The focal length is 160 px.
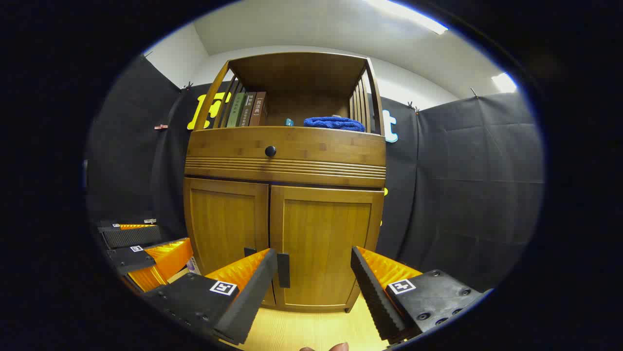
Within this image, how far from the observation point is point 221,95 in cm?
73.7

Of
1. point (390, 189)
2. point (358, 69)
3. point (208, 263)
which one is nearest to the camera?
point (208, 263)

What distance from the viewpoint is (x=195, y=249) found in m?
0.335

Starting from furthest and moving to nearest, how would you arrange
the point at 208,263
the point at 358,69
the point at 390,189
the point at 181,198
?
the point at 390,189
the point at 181,198
the point at 358,69
the point at 208,263

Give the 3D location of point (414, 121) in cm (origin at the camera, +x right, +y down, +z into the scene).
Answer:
(87.1, -55.9, 105.2)

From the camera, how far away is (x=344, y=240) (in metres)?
0.350

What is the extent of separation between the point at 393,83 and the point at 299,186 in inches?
60.29

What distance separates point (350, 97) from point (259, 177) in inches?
28.96

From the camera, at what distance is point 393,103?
1.044m

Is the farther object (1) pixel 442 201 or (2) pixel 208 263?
(1) pixel 442 201

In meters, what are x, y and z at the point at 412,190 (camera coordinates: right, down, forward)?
(0.752, 0.100, 1.008)

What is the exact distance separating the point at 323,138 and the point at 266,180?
17.6cm

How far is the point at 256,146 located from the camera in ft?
1.161

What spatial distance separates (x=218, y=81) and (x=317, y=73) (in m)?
0.430

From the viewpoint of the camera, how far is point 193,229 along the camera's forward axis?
33.6cm

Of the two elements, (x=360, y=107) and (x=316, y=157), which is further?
(x=360, y=107)

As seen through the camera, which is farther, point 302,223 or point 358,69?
point 358,69

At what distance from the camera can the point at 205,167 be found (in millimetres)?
343

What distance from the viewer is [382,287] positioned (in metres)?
0.067

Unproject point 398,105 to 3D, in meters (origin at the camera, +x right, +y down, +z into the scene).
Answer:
(0.729, -0.716, 1.050)

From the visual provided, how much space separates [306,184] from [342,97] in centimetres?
71.2

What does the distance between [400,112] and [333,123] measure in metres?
0.985

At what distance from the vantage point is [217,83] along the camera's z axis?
0.393 meters
